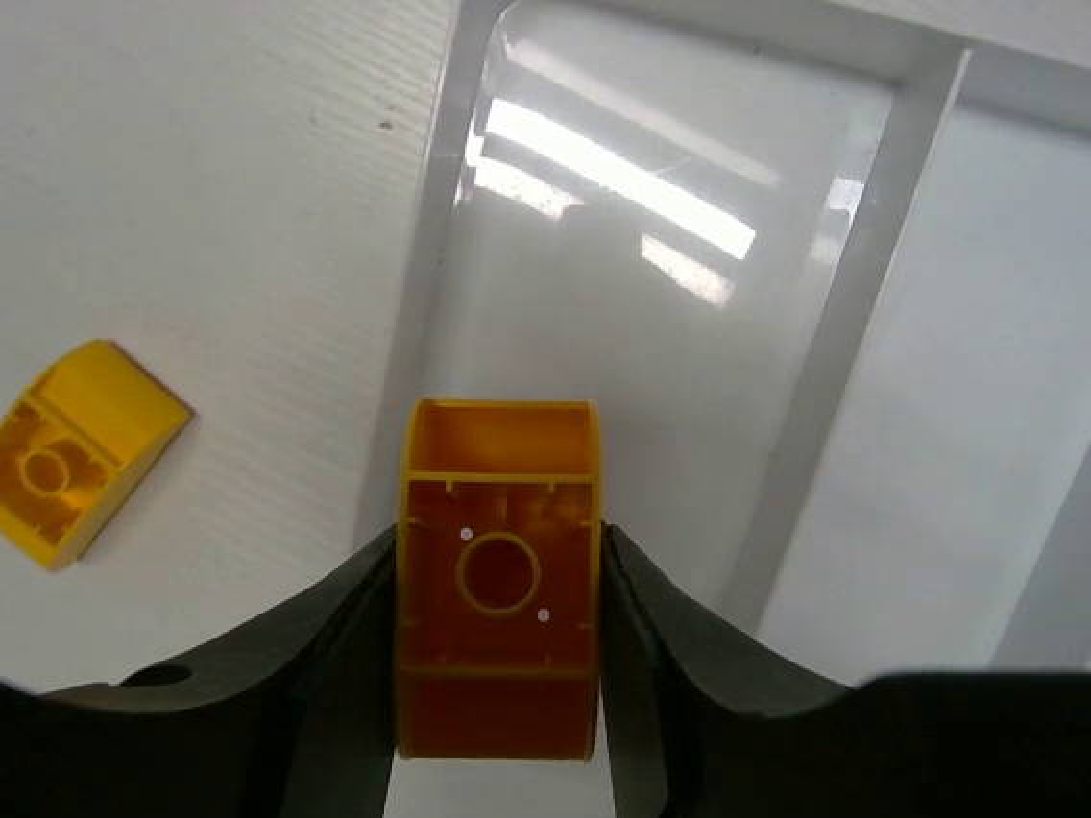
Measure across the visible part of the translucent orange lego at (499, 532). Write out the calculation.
Actual size: about 6.4 cm
Opposite edges: (494, 756), (502, 401)
Apparent size = sqrt((502 - 494)^2 + (756 - 401)^2) = 355 px
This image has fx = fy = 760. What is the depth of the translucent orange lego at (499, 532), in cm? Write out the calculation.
Depth = focal length * actual size / apparent size = 760 * 6.4 / 355 = 13.7 cm
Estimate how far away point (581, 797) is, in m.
0.235
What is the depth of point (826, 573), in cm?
21.2
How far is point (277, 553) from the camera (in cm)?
22.2
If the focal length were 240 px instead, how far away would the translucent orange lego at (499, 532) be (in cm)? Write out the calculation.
Depth = focal length * actual size / apparent size = 240 * 6.4 / 355 = 4.3 cm
